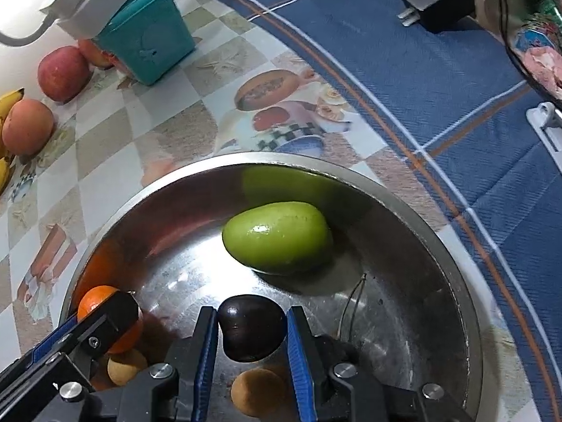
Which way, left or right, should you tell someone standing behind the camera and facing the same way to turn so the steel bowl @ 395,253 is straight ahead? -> right
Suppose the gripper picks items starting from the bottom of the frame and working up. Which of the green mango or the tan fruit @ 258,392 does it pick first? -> the tan fruit
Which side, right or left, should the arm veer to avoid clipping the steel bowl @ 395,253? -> left
